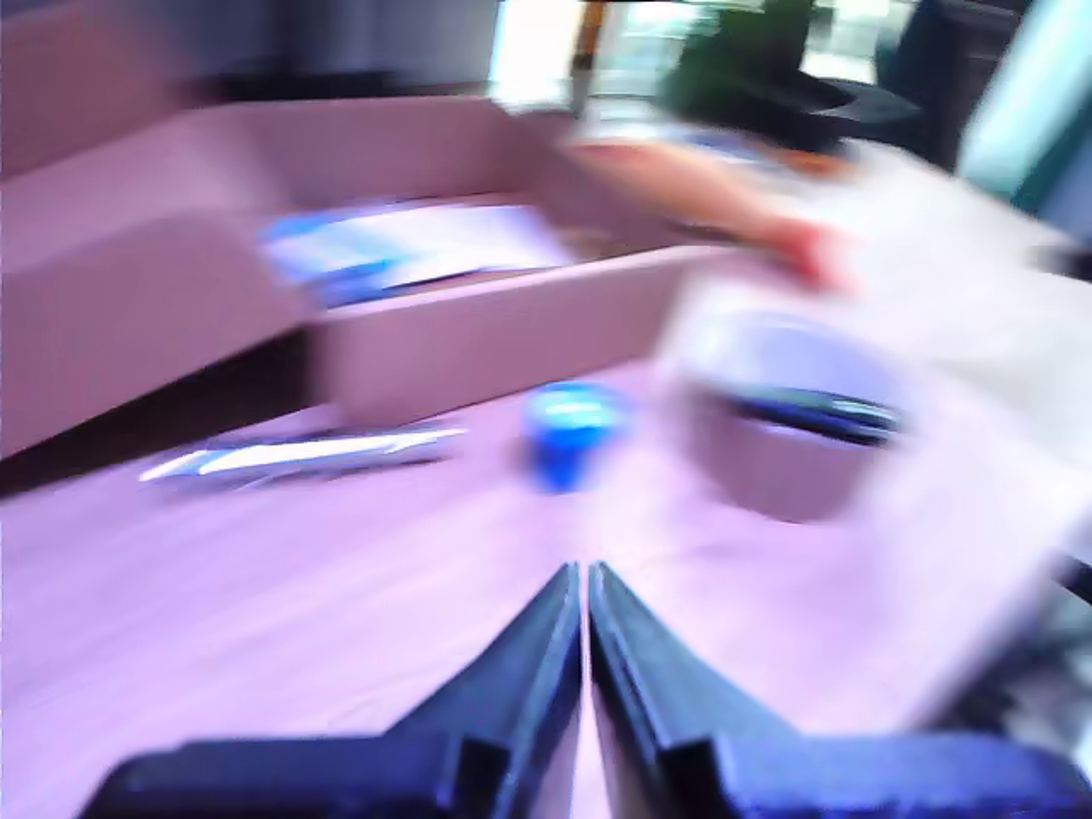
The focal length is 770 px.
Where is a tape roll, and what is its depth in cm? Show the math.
Location: (785, 418)
Opposite edges: (726, 395), (898, 429)
Size in pixels = √((898 - 726)² + (429 - 395)²) = 175 px
Real size ≈ 7.6 cm
Distance from the camera = focal length · real size / size in pixels = 770 · 7.6 / 175 = 33.4 cm
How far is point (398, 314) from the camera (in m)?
0.306
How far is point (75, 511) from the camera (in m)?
0.289
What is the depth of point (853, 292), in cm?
54.1
